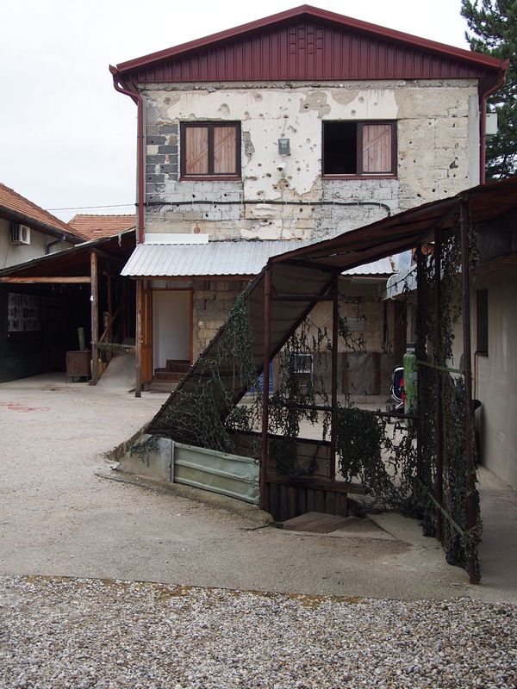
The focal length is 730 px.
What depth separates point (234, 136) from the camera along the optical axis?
1580 cm

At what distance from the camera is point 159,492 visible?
717 centimetres

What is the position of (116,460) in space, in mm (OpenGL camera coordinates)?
(-1751, -1432, -9016)

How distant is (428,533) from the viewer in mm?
5941

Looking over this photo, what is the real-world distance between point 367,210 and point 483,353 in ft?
22.7

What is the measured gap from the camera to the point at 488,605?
4.27m

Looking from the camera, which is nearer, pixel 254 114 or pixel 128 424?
pixel 128 424

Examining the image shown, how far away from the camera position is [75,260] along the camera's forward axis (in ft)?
59.3

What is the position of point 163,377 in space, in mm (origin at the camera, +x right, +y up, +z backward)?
(-2239, -780, -17156)

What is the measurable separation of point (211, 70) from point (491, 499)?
11584 millimetres

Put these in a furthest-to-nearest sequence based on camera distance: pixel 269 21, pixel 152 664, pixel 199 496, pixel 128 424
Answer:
pixel 269 21 > pixel 128 424 > pixel 199 496 > pixel 152 664

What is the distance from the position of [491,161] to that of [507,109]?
2.09m

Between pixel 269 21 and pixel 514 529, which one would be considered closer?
pixel 514 529

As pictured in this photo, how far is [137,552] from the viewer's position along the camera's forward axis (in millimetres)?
5301

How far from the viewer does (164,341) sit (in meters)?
17.9

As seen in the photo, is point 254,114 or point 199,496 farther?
point 254,114

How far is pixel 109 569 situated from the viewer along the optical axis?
193 inches

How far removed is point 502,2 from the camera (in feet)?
81.5

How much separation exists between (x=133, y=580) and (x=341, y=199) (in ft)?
39.8

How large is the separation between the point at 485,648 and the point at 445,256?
9.61 ft

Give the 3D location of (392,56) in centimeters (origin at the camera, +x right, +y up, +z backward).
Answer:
(281, 605, -1530)

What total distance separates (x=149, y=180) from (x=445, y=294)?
11458mm

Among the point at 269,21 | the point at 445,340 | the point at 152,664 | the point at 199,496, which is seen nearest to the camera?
the point at 152,664
